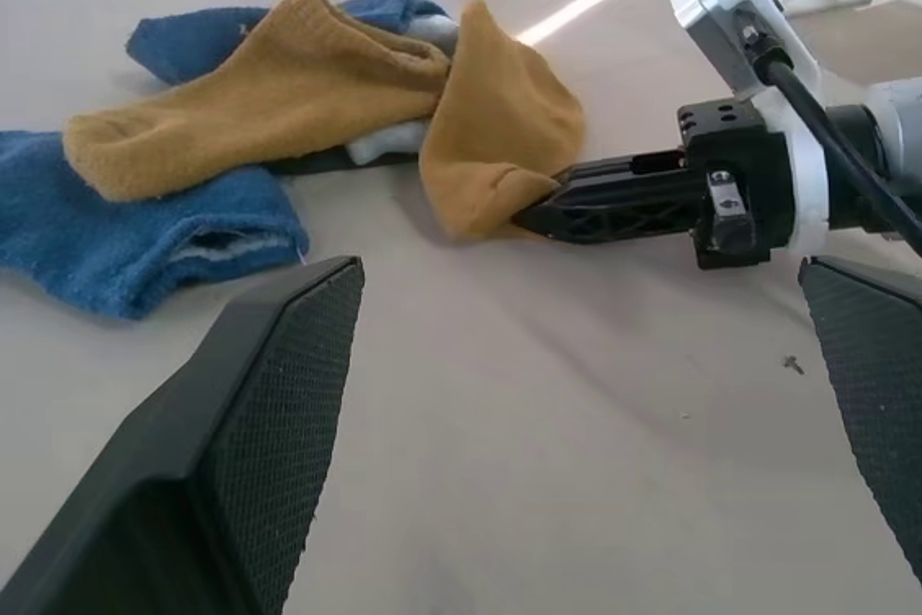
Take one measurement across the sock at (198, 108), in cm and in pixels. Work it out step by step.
Real span ≈ 14.3 cm
Edges: (66, 154), (406, 38)
Span in pixels = √((406 − 66)² + (154 − 38)²) = 359 px
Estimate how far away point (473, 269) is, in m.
0.247
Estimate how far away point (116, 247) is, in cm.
21.4
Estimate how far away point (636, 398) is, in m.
0.207
